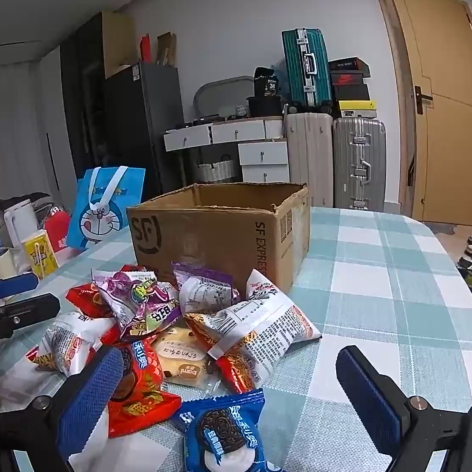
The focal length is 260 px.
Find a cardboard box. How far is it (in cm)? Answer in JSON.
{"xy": [237, 230], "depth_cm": 23.4}
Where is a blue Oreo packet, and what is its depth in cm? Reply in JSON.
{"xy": [225, 463], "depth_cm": 11.2}
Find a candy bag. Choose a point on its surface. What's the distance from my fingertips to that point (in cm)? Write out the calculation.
Where the fingertips would meet: at (232, 346), depth: about 12.9 cm
Candy bag: at (246, 337), depth: about 17.6 cm
Forward = object depth - fingertip depth = 17.6 - 12.9 = 4.7 cm
Right of the fingertips: about 1.1 cm
Down from the fingertips: about 0.7 cm
Distance = sqrt(forward^2 + right^2 + down^2) = sqrt(4.7^2 + 1.1^2 + 0.7^2) = 4.9 cm
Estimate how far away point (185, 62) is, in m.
1.832
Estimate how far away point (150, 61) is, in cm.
172.7
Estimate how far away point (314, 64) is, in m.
1.221
